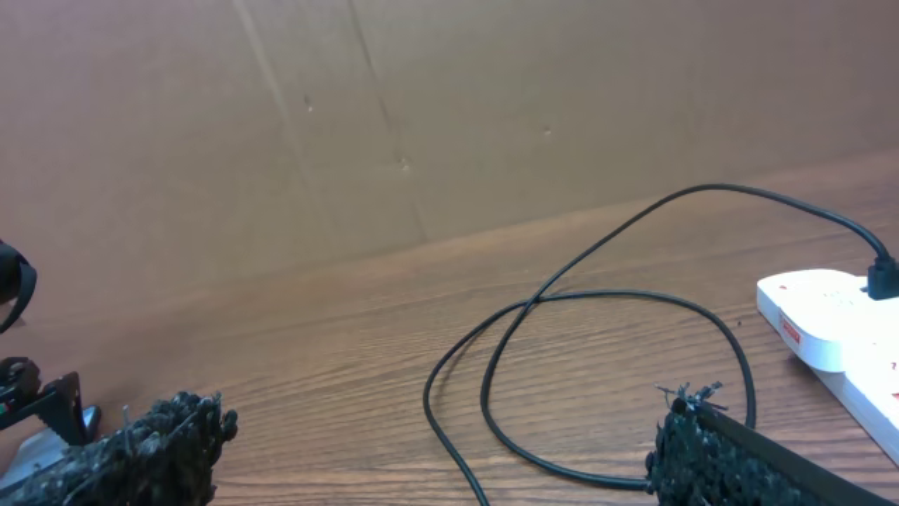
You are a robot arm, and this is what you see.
The approach-axis offset between the TCP and the white power strip seen at (837, 328) is 15 centimetres.
To be in line with the white power strip seen at (837, 328), the fingertips should slide 23 centimetres right.
